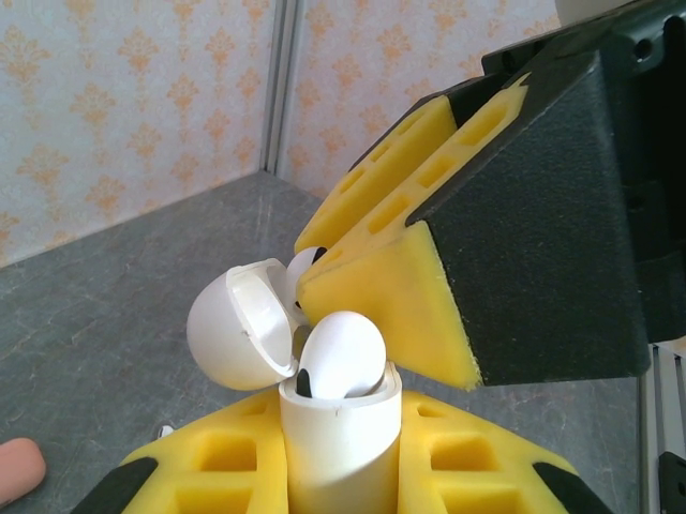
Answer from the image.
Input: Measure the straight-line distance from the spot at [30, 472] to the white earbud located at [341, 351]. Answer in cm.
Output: approx 36.6 cm
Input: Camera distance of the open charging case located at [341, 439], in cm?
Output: Maybe 6.3 cm.
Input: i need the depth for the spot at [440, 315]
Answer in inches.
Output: It's roughly 2.9 in from the lens.
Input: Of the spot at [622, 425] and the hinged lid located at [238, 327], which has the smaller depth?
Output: It's the hinged lid located at [238, 327].
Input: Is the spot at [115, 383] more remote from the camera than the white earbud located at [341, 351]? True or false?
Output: True
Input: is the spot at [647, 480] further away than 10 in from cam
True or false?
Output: True
